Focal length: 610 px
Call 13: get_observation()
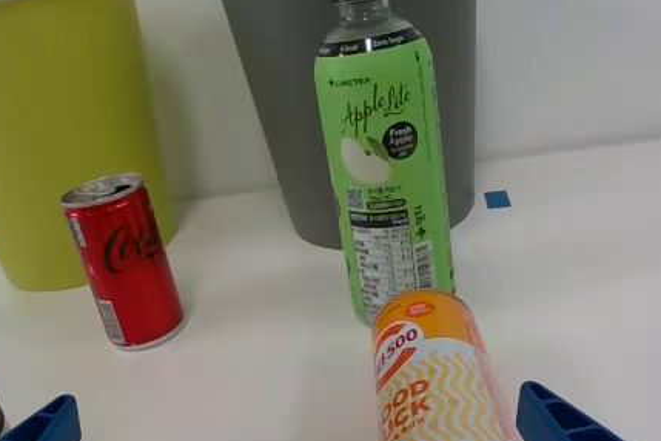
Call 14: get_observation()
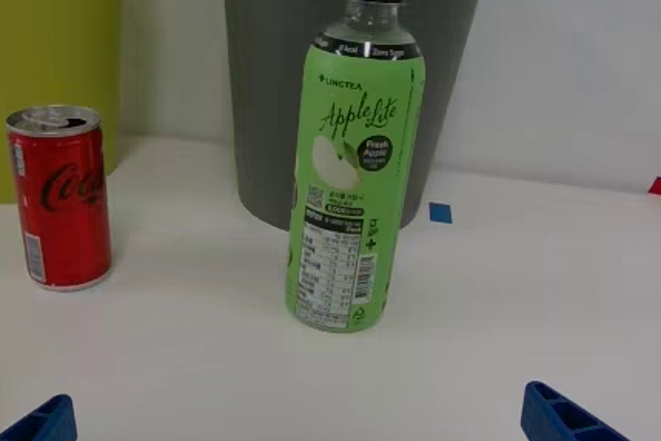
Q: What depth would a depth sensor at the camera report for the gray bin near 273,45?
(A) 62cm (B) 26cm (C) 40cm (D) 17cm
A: (C) 40cm
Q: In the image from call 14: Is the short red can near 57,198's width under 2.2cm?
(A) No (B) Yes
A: (A) No
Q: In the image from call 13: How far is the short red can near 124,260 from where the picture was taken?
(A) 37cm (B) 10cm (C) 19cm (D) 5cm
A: (A) 37cm
